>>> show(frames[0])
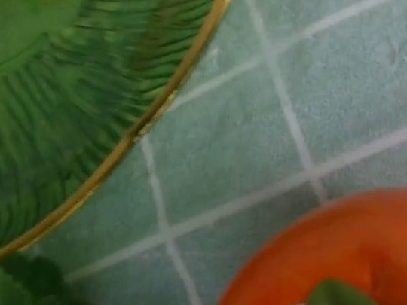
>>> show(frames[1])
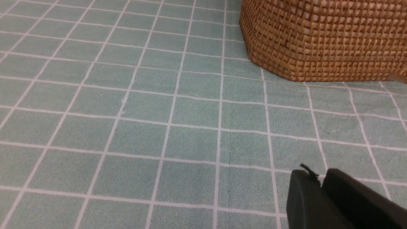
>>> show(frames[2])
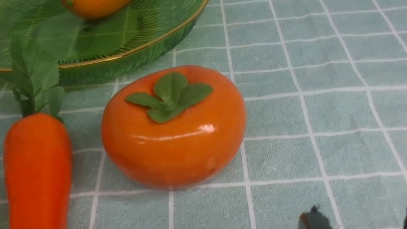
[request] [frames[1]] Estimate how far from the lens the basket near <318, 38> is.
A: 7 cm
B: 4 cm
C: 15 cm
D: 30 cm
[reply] D
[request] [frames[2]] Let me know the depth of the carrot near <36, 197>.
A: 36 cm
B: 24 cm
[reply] B
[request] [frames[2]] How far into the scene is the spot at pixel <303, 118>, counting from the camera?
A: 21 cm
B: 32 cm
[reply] B
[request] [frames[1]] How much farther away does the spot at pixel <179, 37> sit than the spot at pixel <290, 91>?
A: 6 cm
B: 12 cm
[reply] A
